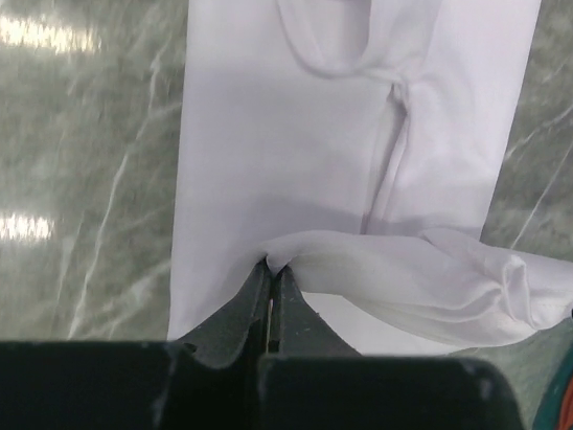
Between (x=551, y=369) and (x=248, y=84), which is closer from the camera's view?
(x=248, y=84)

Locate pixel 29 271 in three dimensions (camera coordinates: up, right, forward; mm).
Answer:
(-28, -126, 200)

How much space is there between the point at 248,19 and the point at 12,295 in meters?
0.179

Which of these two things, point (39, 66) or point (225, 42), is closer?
point (39, 66)

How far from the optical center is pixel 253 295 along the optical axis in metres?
0.110

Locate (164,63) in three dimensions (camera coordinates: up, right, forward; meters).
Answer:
(0.072, -0.058, 0.196)

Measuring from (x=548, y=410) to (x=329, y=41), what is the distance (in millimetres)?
451

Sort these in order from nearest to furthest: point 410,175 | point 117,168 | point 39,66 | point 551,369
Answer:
point 39,66
point 117,168
point 410,175
point 551,369

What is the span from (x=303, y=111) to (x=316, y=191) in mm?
46

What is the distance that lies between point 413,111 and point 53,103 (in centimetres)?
18.4

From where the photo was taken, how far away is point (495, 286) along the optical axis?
0.189 metres

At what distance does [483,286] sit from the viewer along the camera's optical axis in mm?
189

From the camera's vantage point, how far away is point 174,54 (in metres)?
0.196

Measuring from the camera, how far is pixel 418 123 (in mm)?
240

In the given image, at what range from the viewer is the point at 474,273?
7.64 inches

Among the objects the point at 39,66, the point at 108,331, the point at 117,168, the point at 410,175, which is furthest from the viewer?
the point at 410,175

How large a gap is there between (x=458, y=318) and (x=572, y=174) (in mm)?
222

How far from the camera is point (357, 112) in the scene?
0.761ft

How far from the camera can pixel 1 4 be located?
0.550 ft

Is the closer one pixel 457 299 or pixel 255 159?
pixel 457 299

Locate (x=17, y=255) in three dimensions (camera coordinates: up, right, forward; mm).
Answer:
(-20, -129, 196)

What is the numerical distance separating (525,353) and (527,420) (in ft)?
0.327

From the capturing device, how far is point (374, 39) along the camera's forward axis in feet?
0.685
